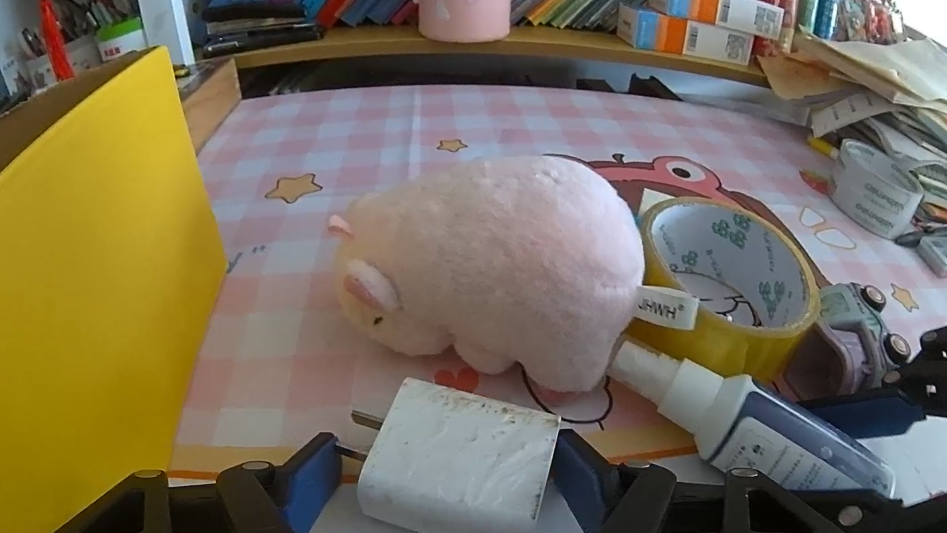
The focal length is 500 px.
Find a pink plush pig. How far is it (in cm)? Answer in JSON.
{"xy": [505, 260], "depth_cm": 14.2}
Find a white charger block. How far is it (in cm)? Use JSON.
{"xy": [456, 467], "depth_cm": 12.6}
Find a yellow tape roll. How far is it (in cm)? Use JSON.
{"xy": [755, 284], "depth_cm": 20.6}
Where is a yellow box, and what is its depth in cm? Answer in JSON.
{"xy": [69, 275], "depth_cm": 10.7}
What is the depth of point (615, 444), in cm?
16.4
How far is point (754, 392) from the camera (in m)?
0.138
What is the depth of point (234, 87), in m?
0.393
